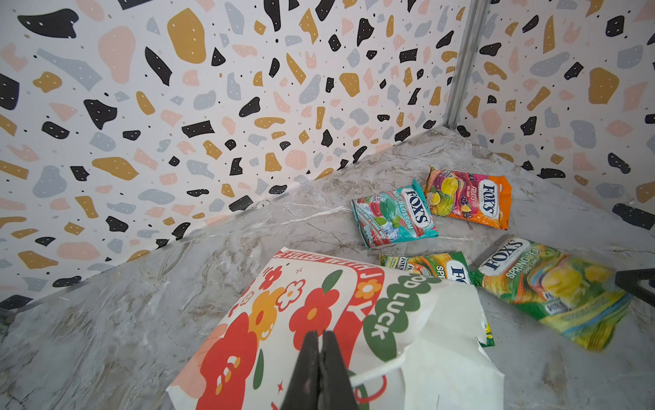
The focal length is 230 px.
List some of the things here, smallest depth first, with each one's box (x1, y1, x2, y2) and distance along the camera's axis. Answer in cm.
1. teal candy bag: [351, 179, 438, 248]; 45.1 cm
2. orange purple candy bag: [424, 167, 512, 230]; 45.2 cm

